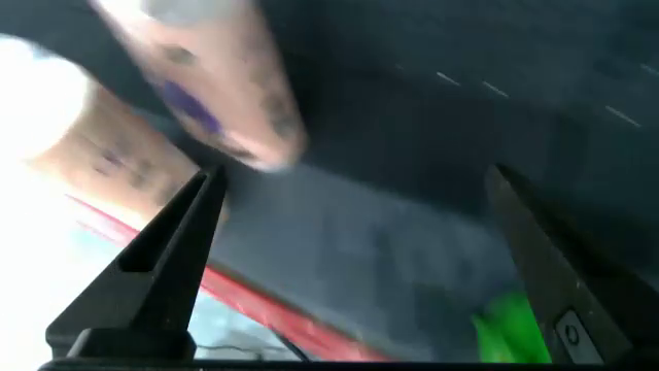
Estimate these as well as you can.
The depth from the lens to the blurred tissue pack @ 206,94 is 27.9 cm.
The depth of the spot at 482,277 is 28.2 cm.
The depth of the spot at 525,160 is 32.8 cm.
